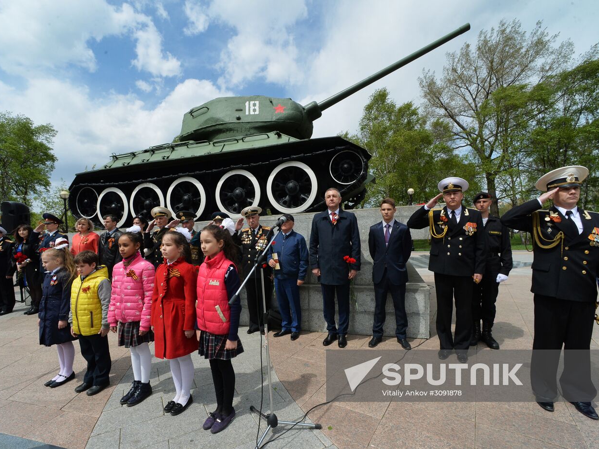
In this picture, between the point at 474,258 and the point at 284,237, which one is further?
the point at 284,237

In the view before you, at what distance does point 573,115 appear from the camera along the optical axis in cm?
1938

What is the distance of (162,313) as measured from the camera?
2515mm

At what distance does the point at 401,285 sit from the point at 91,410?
3545 millimetres

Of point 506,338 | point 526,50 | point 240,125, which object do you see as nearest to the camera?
point 506,338

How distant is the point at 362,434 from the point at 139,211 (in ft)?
29.1

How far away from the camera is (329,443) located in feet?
6.68

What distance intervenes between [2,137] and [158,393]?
37358 millimetres

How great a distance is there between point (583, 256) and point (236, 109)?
333 inches

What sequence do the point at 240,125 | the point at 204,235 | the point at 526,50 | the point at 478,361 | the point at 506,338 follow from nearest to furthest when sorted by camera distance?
the point at 204,235, the point at 478,361, the point at 506,338, the point at 240,125, the point at 526,50

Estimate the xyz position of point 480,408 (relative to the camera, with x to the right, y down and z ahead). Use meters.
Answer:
(1.53, 1.55, 2.39)

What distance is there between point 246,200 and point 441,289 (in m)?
5.66

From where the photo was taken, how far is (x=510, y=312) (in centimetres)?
512

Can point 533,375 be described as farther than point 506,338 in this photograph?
No

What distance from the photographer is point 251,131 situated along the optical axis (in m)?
8.53

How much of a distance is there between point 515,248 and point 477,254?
20.8 metres

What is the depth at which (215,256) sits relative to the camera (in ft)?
7.93

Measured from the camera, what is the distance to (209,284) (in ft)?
7.78

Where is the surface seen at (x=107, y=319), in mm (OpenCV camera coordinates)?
(-1910, 945, 2857)

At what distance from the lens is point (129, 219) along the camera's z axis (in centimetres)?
903

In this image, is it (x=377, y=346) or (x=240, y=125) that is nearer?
(x=377, y=346)

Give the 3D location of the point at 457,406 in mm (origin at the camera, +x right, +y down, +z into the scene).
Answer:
(1348, 1557, 2426)

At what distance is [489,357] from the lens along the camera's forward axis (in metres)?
3.37
